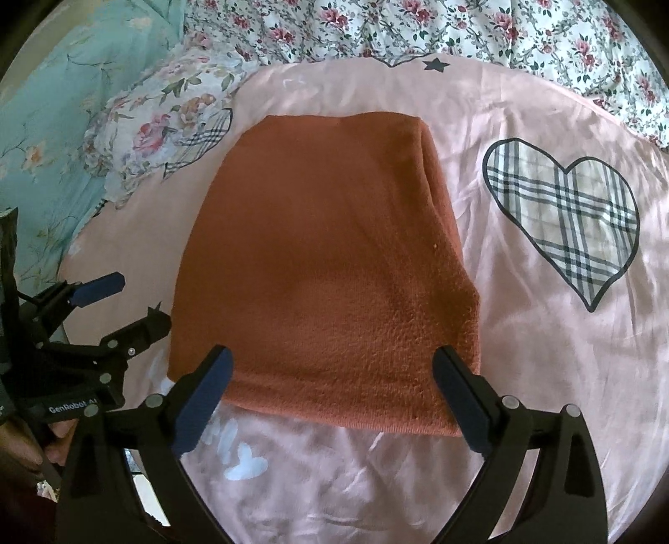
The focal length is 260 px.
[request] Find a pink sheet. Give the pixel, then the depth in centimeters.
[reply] (543, 334), 13.5cm
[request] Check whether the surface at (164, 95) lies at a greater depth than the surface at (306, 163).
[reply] Yep.
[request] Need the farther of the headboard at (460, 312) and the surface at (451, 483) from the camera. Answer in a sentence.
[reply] The camera can't see the headboard from here.
